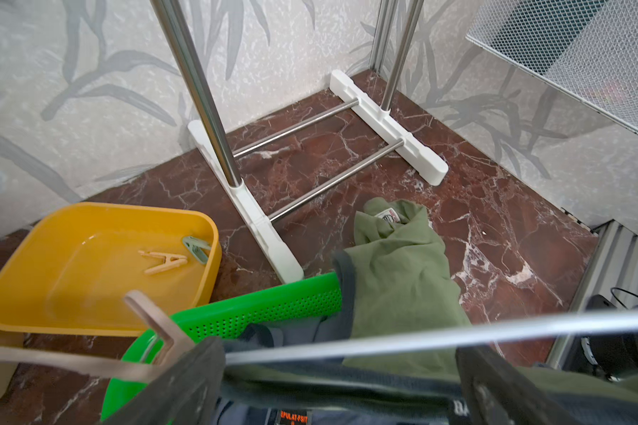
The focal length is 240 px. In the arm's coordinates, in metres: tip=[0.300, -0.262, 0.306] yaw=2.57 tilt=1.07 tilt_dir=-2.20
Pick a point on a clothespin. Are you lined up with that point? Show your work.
Clothespin: at (174, 260)
Spot straight below the gripper: (317, 375)
Gap right in the image ≈ -0.235 m
Gap up in the image ≈ 0.146 m
Image right, in the arm's axes = (cos(yaw), sin(yaw)) = (cos(2.57), sin(2.57)) = (-0.841, 0.541)
Image up, in the arm's axes = (-sin(yaw), cos(yaw)) = (-0.541, -0.841)
Move = gap right × image right + gap up × image up = -0.235 × (-0.841, 0.541) + 0.146 × (-0.541, -0.841) = (0.119, -0.250) m
New position = tip + move = (0.300, -0.262) + (0.119, -0.250) = (0.419, -0.512) m
Distance to move = √(0.119² + (-0.250)²) = 0.277 m
Lined up (within 0.02 m)? 0.277 ≥ 0.02, so no
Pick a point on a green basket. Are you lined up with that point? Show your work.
Green basket: at (311, 297)
Spot straight below the gripper: (317, 375)
Gap right in the image ≈ -0.013 m
Gap up in the image ≈ 0.078 m
Image right, in the arm's axes = (cos(yaw), sin(yaw)) = (cos(2.57), sin(2.57)) = (-0.841, 0.541)
Image up, in the arm's axes = (-sin(yaw), cos(yaw)) = (-0.541, -0.841)
Move = gap right × image right + gap up × image up = -0.013 × (-0.841, 0.541) + 0.078 × (-0.541, -0.841) = (-0.031, -0.073) m
New position = tip + move = (0.300, -0.262) + (-0.031, -0.073) = (0.269, -0.335) m
Distance to move = √((-0.031)² + (-0.073)²) = 0.079 m
Lined up (within 0.02 m)? 0.079 ≥ 0.02, so no
